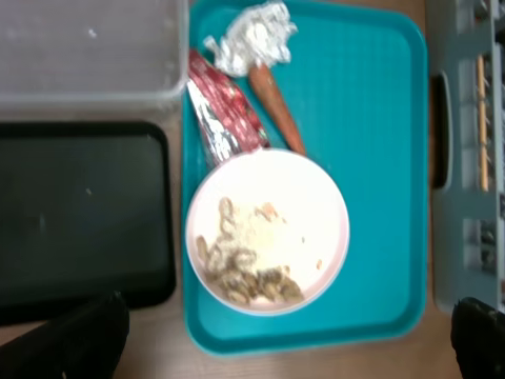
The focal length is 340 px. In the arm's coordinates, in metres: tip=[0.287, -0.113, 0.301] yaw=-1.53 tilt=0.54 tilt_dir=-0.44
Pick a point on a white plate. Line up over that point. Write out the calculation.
White plate: at (270, 175)
Going straight down, the gripper lands at: (219, 223)
Error right in the image ≈ 0.058 m
Error up in the image ≈ 0.056 m
Image right, in the arm's axes = (cos(yaw), sin(yaw)) = (cos(-1.53), sin(-1.53)) = (0.041, -0.999)
Image up, in the arm's axes = (-sin(yaw), cos(yaw)) = (0.999, 0.041)
Move = error right × image right + error up × image up = 0.058 × (0.041, -0.999) + 0.056 × (0.999, 0.041) = (0.058, -0.056) m
Target = tip + move = (0.287, -0.113) + (0.058, -0.056) = (0.345, -0.169) m
Distance to move = √(0.058² + (-0.056)²) = 0.081 m
Already lined up (within 0.02 m)? 0.081 ≥ 0.02, so no
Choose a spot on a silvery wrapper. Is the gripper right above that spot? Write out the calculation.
Silvery wrapper: at (261, 31)
Going straight down, the gripper lands at: (219, 223)
Error right in the image ≈ 0.040 m
Error up in the image ≈ 0.210 m
Image right, in the arm's axes = (cos(yaw), sin(yaw)) = (cos(-1.53), sin(-1.53)) = (0.041, -0.999)
Image up, in the arm's axes = (-sin(yaw), cos(yaw)) = (0.999, 0.041)
Move = error right × image right + error up × image up = 0.040 × (0.041, -0.999) + 0.210 × (0.999, 0.041) = (0.211, -0.031) m
Target = tip + move = (0.287, -0.113) + (0.211, -0.031) = (0.498, -0.144) m
Distance to move = √(0.211² + (-0.031)²) = 0.213 m
Lined up (within 0.02 m)? 0.213 ≥ 0.02, so no
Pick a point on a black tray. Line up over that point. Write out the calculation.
Black tray: at (62, 199)
Going straight down, the gripper lands at: (219, 223)
Error right in the image ≈ -0.159 m
Error up in the image ≈ 0.026 m
Image right, in the arm's axes = (cos(yaw), sin(yaw)) = (cos(-1.53), sin(-1.53)) = (0.041, -0.999)
Image up, in the arm's axes = (-sin(yaw), cos(yaw)) = (0.999, 0.041)
Move = error right × image right + error up × image up = -0.159 × (0.041, -0.999) + 0.026 × (0.999, 0.041) = (0.019, 0.160) m
Target = tip + move = (0.287, -0.113) + (0.019, 0.160) = (0.306, 0.047) m
Distance to move = √(0.019² + 0.160²) = 0.161 m
Already lined up (within 0.02 m)? 0.161 ≥ 0.02, so no
